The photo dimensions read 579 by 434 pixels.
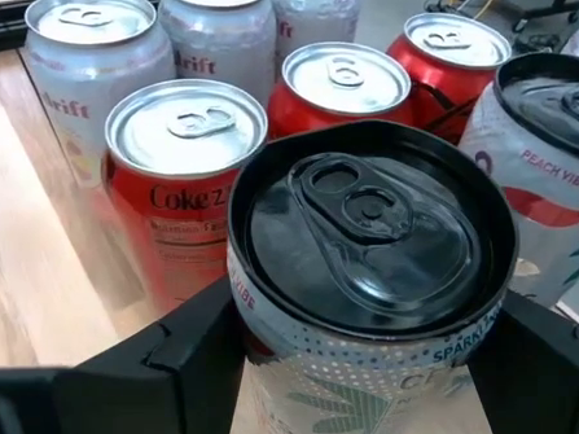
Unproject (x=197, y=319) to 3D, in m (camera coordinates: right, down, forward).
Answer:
(-0.016, 0.018, 0.077)

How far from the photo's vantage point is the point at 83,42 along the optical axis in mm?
185

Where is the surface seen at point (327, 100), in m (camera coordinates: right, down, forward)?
(0.015, -0.046, 0.164)

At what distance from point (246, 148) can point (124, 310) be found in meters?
0.19

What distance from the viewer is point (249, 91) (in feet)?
0.80

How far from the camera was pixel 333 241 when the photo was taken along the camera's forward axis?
0.08 meters

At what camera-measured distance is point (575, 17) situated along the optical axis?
2560 millimetres

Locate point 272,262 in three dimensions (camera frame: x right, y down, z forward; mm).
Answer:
(-3, 8, 76)

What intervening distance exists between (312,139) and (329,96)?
0.264 ft

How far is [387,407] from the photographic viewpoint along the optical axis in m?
0.08

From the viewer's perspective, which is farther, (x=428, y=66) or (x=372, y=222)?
(x=428, y=66)

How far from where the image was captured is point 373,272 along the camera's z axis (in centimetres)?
7.3

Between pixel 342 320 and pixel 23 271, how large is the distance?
0.992ft

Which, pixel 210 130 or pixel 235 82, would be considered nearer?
pixel 210 130

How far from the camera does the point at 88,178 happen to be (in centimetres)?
23.4

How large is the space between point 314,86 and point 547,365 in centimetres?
13.3

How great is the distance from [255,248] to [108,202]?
0.20 m

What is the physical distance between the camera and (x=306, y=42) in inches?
10.12

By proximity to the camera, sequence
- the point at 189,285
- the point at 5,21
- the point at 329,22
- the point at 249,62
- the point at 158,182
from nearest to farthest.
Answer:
1. the point at 158,182
2. the point at 189,285
3. the point at 249,62
4. the point at 329,22
5. the point at 5,21

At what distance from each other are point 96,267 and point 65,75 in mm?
159

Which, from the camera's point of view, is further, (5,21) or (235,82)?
(5,21)

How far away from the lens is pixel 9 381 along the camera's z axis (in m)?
0.04

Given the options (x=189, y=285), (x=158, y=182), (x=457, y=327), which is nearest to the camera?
(x=457, y=327)
